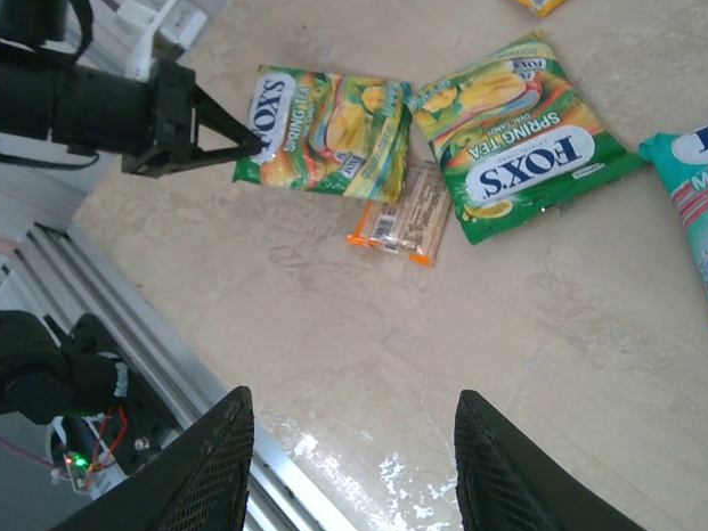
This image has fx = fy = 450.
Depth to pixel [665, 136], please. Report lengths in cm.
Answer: 32 centimeters
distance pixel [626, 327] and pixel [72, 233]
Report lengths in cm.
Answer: 66 centimeters
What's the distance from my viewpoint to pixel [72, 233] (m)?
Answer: 0.61 meters
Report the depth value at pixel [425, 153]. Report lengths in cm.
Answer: 42 centimeters
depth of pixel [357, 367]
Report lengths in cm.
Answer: 38 centimeters
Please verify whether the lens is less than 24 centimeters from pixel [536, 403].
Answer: nope
